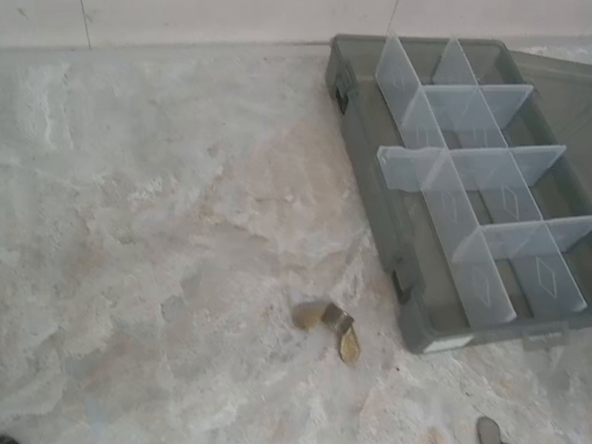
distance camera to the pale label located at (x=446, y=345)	0.360m
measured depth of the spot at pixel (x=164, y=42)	0.536m
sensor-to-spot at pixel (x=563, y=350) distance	0.408m
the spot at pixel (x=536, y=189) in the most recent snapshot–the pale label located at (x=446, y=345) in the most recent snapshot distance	0.222m
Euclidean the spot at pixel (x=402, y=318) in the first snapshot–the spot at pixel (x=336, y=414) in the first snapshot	0.089m
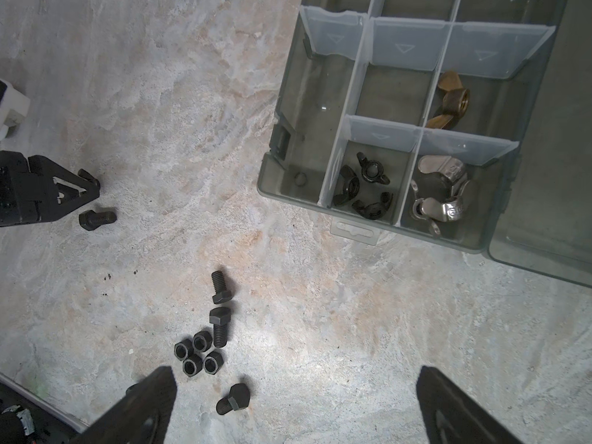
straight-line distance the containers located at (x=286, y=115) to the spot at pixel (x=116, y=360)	0.388m
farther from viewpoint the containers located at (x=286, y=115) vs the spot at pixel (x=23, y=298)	the spot at pixel (x=23, y=298)
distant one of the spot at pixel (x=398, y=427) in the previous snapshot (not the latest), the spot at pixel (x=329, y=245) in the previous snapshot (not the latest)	the spot at pixel (x=329, y=245) in the previous snapshot (not the latest)
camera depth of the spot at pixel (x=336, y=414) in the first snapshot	0.344m
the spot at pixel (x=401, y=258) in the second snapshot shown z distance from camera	0.251m
